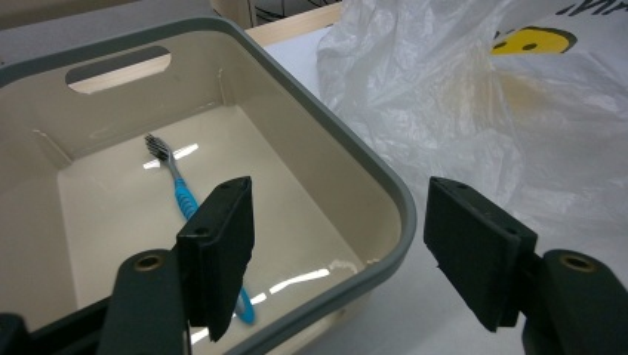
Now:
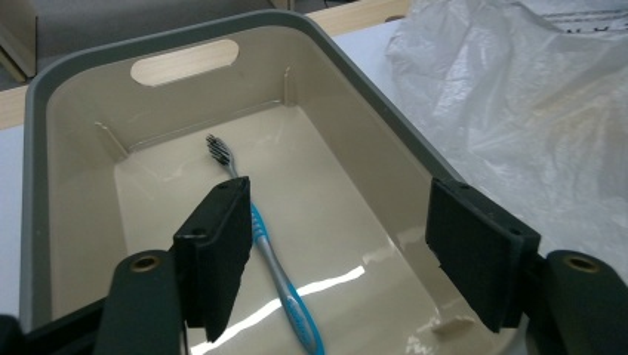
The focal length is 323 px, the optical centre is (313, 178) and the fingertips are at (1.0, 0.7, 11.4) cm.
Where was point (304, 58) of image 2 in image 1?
[234, 60]
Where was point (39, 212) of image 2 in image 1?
out of view
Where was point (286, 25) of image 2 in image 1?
[213, 30]
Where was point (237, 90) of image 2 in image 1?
[175, 94]
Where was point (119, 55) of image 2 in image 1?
[50, 64]
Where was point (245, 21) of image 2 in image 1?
[173, 27]
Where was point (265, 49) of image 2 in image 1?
[196, 53]
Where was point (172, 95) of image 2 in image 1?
[110, 101]
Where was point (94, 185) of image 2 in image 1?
[36, 193]
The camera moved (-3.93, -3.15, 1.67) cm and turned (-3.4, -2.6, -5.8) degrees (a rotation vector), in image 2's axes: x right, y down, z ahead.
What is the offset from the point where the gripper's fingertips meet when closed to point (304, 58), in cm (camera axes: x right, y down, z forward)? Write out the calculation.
Same point in image 1: (234, 60)
Lens distortion: small
Without the rotation = (234, 60) rotated by (3.4, 2.6, 5.8) degrees = (261, 32)
Shift in x = 261 - 304 = -43 px
Pixels from centre = 261 - 313 = -52 px
Depth = (focal length × move right - pixels from centre × move ahead) / shift = (323 × (-3.93) - (-52) × 1.67) / (-43) = (-1269.39 - (-86.84)) / (-43) = -1182.55 / (-43) = 27.5 cm
Right of the camera = (x - centre x) × depth / focal length = (304 - 313) × 27.5 / 323 = -0.8 cm
Down from the camera = (y - centre y) × depth / focal length = (58 - 178) × 27.5 / 323 = -10.2 cm
Offset = (right, down, depth) - fingertips = (-0.8, -10.2, 27.5) - (1.0, 0.7, 11.4) = (-1.8, -10.9, 16.1) cm
Would the fingertips close on that exact spot? no
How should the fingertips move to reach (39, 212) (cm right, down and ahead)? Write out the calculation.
Same point in image 1: out of view, so can't triangulate
Estimated depth ≈ 15.4 cm
Right of the camera ≈ -13.3 cm
Down from the camera ≈ 1.7 cm
Offset = (right, down, depth) - fingertips = (-13.3, 1.7, 15.4) - (1.0, 0.7, 11.4) = (-14.3, 1.0, 4.0) cm
Would the fingertips close on that exact spot? no
